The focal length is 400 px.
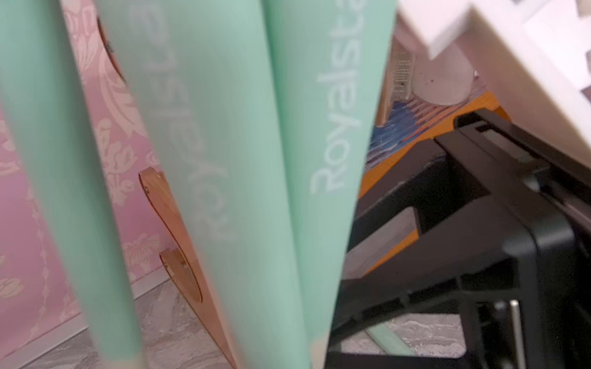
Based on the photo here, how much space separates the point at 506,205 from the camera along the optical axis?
0.107m

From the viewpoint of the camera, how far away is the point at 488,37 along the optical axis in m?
0.092

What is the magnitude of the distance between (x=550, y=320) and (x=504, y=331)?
13mm

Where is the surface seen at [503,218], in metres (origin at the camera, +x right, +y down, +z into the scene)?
(0.055, 0.008, 0.104)

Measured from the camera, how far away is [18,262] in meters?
0.401

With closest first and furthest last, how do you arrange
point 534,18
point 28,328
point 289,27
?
point 289,27 → point 534,18 → point 28,328

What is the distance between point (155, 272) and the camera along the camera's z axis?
1.599ft

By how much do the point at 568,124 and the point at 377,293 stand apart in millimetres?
66

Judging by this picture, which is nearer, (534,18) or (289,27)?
(289,27)

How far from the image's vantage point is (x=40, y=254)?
1.343ft

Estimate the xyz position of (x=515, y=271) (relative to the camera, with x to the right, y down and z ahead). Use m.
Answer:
(0.053, 0.020, 0.096)

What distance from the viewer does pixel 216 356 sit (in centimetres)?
41.0

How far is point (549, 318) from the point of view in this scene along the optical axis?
9.9cm

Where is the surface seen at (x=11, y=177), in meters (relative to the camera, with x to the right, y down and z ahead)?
(-0.238, -0.006, 0.357)

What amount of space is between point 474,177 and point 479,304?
0.037 m

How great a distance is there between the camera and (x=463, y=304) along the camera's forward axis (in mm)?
116

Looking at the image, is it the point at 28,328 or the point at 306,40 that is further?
the point at 28,328

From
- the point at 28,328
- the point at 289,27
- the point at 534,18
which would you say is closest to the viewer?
the point at 289,27

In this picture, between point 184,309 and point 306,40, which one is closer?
point 306,40

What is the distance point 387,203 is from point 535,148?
0.167 ft

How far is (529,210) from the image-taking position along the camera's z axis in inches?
4.03

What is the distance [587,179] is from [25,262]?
45.4 centimetres

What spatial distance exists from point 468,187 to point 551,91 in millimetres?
42
